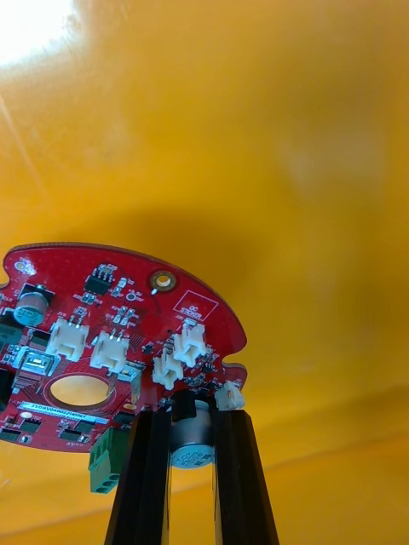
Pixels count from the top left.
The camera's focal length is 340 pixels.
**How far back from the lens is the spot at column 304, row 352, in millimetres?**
152

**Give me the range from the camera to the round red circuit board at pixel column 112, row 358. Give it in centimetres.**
9

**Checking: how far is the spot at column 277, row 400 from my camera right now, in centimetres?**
17

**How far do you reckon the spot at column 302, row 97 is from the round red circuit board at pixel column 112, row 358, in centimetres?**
9

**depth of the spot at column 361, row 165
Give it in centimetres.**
11

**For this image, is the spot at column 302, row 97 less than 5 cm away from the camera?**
no

